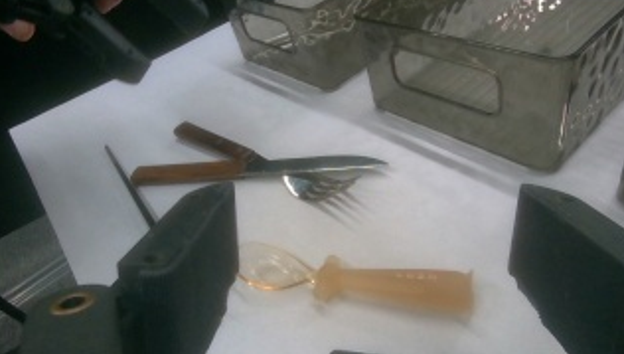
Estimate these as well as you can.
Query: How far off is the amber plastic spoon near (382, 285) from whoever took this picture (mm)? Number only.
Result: 212
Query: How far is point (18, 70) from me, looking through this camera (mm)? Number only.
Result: 1139
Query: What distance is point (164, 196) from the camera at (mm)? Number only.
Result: 331
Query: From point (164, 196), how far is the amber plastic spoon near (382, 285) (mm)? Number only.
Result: 192
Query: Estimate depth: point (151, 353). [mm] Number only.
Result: 70
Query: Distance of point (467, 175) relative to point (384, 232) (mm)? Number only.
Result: 67
